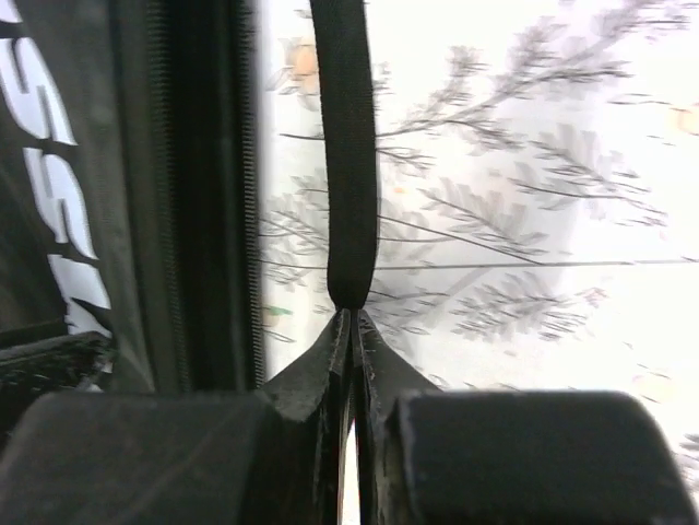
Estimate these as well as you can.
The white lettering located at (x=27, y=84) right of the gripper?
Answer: No
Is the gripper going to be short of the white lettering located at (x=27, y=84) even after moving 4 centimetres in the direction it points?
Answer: Yes
